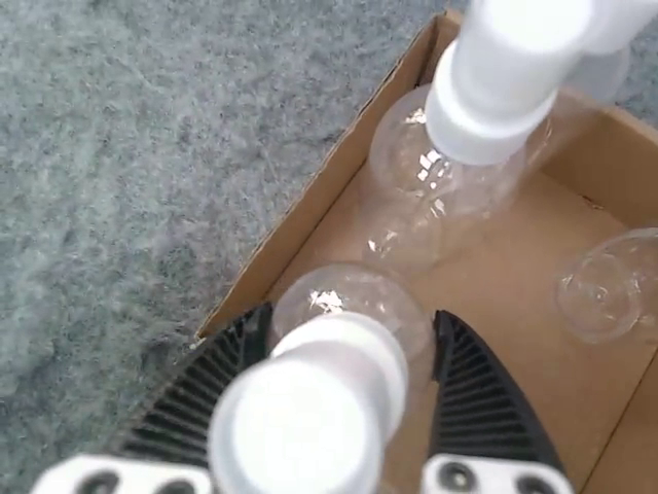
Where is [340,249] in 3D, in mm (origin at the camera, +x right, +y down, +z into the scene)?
(1, 1, 205)

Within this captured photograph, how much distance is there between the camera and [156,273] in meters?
0.201

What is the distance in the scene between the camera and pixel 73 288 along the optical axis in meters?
0.198

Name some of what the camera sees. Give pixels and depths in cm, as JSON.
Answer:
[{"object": "capped bottle", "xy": [309, 412], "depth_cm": 6.0}, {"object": "cardboard box", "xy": [339, 174], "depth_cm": 19.0}]

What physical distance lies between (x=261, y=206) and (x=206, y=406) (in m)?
0.133

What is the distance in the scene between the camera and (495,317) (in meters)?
0.201

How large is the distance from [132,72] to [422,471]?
8.82 inches

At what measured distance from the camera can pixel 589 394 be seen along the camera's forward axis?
194 millimetres

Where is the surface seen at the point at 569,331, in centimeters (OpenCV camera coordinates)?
(9.9, 3.6, 20.0)

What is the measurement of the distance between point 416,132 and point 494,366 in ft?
0.202

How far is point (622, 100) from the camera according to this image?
0.236 m

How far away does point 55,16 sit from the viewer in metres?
0.235

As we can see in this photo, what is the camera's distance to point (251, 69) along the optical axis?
0.761 feet

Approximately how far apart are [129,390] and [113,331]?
0.082 ft

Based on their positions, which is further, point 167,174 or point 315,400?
point 167,174

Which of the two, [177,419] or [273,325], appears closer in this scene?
[177,419]

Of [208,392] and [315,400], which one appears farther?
[208,392]

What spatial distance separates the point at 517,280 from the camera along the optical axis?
20.6 cm
